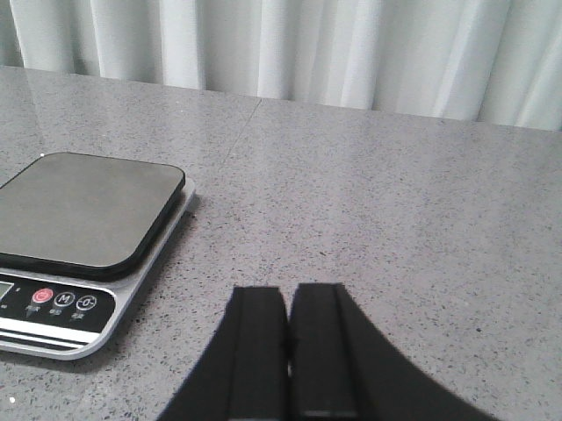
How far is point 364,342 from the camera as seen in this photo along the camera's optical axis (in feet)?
0.272

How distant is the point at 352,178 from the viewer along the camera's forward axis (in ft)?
1.563

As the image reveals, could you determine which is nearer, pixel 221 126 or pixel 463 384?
pixel 463 384

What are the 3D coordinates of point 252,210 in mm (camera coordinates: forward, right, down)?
(412, -25, 9)

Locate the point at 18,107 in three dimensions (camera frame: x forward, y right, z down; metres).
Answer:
(0.576, -0.344, -0.123)

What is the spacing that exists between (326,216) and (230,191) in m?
0.100

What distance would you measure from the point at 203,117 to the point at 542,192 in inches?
16.58

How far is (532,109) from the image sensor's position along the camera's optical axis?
63.2cm

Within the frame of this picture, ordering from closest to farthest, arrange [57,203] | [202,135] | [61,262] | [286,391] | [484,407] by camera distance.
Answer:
[286,391]
[484,407]
[61,262]
[57,203]
[202,135]

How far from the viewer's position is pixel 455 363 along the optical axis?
0.280 meters

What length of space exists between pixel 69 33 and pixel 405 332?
689mm

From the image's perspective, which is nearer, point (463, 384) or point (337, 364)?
point (337, 364)

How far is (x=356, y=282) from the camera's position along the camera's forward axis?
33.7 cm

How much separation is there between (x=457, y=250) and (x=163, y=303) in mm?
251

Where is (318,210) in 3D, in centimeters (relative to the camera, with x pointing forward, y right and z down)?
(42.0, 3.9, 1.0)

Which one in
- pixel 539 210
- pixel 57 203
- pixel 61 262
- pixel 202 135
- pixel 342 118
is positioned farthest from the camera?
pixel 342 118

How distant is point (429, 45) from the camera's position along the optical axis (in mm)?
620

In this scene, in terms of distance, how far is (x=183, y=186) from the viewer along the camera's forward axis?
37.9 centimetres

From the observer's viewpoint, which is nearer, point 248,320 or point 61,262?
point 248,320

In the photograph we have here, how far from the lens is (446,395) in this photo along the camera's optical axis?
0.068m

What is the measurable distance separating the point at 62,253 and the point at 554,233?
42.2 cm

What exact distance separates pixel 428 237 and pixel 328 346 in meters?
0.333

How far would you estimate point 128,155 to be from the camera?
1.598ft
